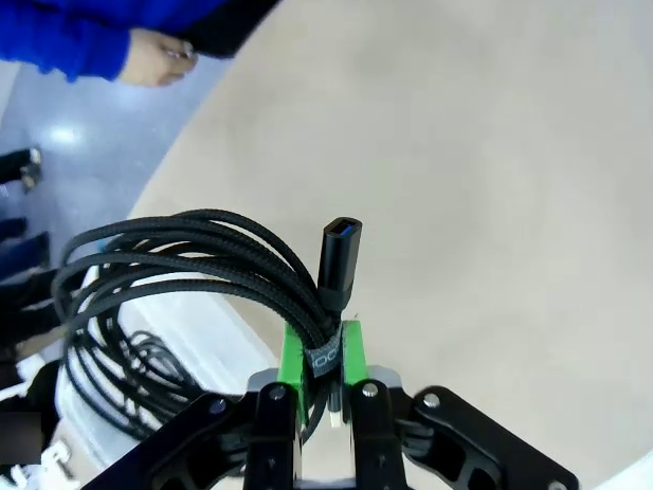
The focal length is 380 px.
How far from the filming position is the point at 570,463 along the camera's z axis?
28.3 cm

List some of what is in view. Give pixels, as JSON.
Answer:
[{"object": "cable", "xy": [221, 247]}]

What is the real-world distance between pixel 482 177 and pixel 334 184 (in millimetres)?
128

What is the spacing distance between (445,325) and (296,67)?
0.891 ft

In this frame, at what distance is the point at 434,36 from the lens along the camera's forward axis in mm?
283

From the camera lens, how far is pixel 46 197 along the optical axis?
2.077 metres

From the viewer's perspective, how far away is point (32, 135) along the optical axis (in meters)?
2.095

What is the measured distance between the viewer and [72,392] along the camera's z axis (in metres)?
0.431

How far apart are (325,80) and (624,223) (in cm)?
28.9

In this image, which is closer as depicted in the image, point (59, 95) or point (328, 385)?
point (328, 385)

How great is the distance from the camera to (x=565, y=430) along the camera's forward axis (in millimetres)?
284

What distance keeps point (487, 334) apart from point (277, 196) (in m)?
0.230

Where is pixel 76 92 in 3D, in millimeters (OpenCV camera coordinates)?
(-1474, -906, 1804)

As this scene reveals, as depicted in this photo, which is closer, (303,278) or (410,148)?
(303,278)

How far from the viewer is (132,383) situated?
0.151m

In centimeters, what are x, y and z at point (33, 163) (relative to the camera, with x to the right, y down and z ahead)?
(-200.6, -56.5, 204.2)

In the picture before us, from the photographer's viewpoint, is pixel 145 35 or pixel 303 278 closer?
pixel 303 278

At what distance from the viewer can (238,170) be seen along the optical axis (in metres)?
0.376
